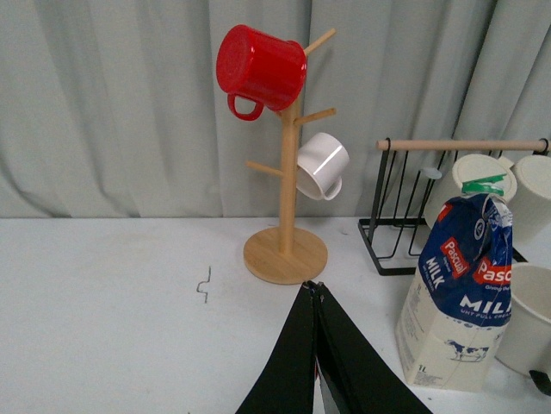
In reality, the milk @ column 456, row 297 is 9.0 cm wide.
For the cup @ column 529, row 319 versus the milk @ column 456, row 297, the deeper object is the cup.
